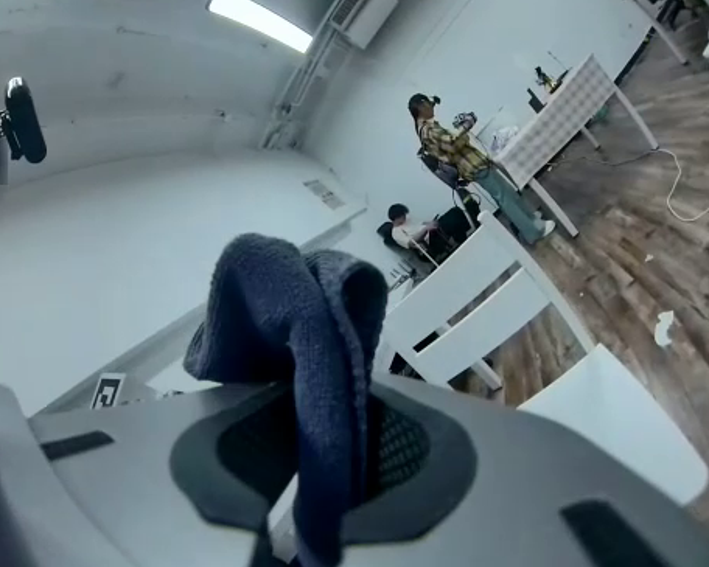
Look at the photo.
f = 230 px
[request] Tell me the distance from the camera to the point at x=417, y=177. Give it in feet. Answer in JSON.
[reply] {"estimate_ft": 9.5}
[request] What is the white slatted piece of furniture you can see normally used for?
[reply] Sitting on
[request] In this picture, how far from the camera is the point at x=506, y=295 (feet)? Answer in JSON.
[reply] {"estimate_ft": 1.4}
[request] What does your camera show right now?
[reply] A dark blue cloth is held up close to the camera in a white-walled room with two people, a white chair and a table in the background.
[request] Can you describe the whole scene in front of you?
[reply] The view is tilted, with a dark blue fabric item hanging at the gripper in the foreground. Behind it are a white slatted chair, a person standing by a table and another person sitting down. The room has white walls, a wood-look floor and a bright ceiling light.
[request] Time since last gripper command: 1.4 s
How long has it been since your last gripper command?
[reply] It has been 1.4 s since my last gripper command.
